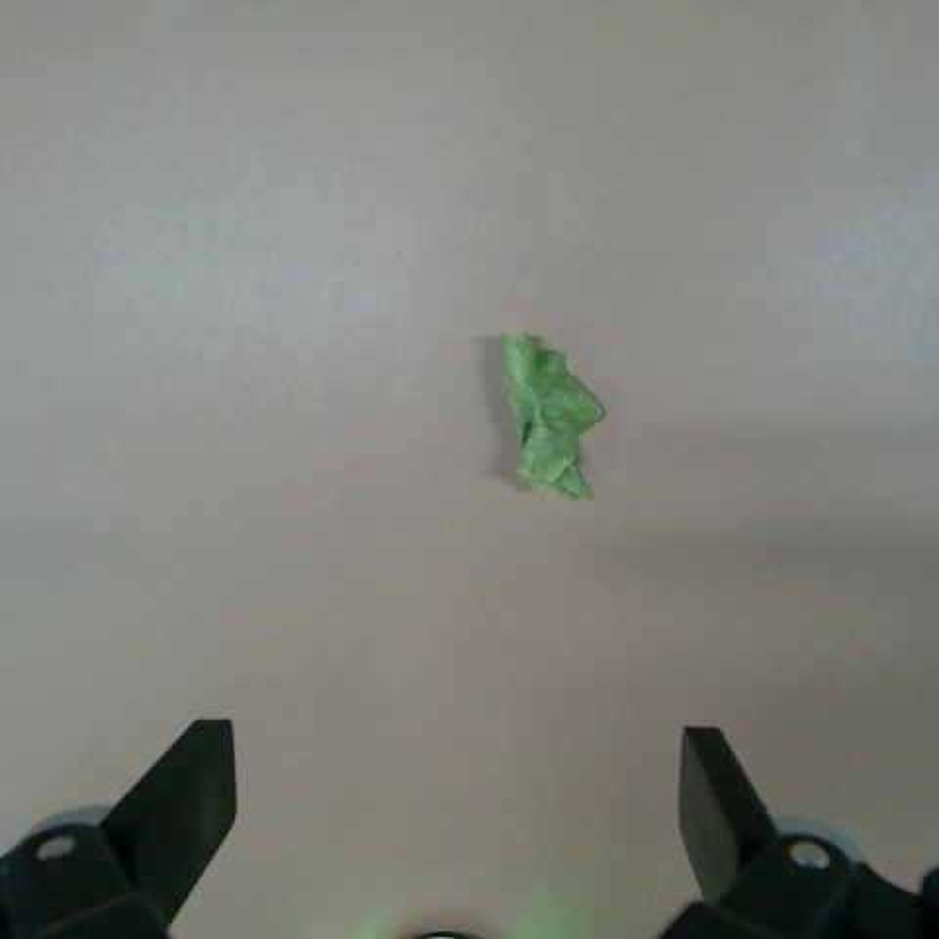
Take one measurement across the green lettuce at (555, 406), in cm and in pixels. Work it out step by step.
True size ≈ 11.8 cm
Endpoints: (547, 349), (568, 495)
Size in pixels = sqrt((568 - 547)^2 + (495 - 349)^2) = 148 px
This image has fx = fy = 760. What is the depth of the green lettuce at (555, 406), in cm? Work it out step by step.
Distance from the camera = focal length * true size / size in pixels = 760 * 11.8 / 148 = 60.6 cm
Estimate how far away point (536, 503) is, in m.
0.636
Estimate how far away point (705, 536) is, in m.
0.638
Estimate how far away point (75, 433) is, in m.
0.634
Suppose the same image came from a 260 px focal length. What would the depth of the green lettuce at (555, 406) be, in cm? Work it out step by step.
Distance from the camera = focal length * true size / size in pixels = 260 * 11.8 / 148 = 20.7 cm
